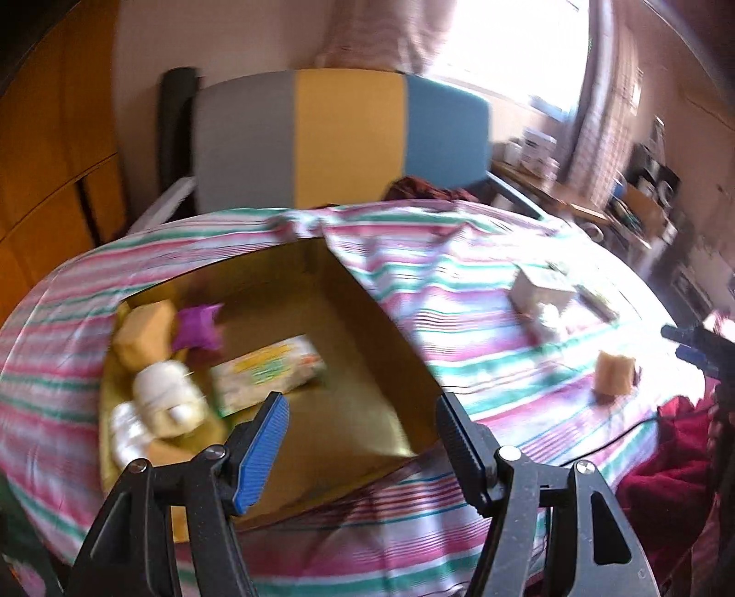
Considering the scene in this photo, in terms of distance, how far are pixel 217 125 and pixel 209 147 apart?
0.276 feet

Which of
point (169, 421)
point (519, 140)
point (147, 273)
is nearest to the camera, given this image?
point (169, 421)

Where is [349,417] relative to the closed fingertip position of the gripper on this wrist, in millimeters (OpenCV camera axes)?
(-10, 48, 101)

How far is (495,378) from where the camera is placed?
0.266 metres

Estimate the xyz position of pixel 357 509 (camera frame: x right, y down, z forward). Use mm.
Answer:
(-3, 136, 172)

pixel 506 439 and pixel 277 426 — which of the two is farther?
pixel 506 439

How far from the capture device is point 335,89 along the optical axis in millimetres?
693

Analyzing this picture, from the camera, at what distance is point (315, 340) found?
0.288m

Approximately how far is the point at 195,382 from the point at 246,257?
0.152m

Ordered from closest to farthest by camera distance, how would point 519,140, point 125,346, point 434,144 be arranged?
1. point 125,346
2. point 434,144
3. point 519,140

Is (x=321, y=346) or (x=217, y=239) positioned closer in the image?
(x=321, y=346)

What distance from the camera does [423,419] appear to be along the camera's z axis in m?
0.228

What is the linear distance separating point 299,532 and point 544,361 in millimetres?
317

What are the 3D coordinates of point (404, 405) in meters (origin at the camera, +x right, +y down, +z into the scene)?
(0.038, 0.075, 0.240)

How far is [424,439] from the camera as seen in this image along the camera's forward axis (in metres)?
0.217

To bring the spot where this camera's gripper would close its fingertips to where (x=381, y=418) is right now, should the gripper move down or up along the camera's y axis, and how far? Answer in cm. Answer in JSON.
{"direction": "down", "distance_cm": 4.8}

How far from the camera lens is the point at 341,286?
315mm

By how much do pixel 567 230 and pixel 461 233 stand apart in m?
0.526

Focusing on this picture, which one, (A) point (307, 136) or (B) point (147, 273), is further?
(A) point (307, 136)

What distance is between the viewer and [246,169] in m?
0.789

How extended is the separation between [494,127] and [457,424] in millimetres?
1518

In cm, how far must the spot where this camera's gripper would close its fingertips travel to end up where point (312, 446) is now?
11.1

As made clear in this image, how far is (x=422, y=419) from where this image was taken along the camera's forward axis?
0.229 meters

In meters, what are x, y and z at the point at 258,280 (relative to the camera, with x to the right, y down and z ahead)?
(-0.126, -0.050, 0.329)

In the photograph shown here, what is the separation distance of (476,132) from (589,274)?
2.318 ft

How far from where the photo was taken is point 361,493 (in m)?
0.181

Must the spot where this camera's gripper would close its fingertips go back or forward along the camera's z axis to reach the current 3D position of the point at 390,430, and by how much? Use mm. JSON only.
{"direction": "forward", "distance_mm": 94}
